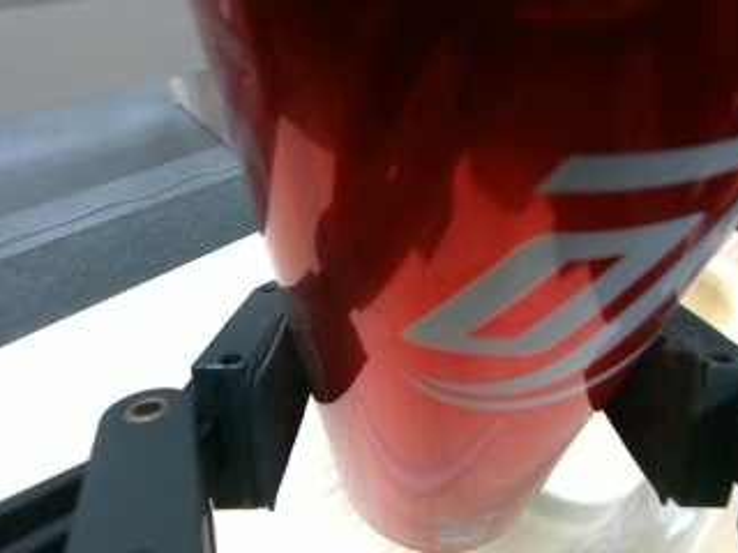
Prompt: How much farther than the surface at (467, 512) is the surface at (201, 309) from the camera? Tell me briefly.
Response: 0.319 m behind.

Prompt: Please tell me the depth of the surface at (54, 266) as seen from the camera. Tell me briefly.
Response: Roughly 1.375 m from the viewpoint.

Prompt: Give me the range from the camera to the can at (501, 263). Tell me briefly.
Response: Roughly 0.047 m from the viewpoint.

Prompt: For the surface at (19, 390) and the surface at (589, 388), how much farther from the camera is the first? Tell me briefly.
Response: Estimated 0.291 m.

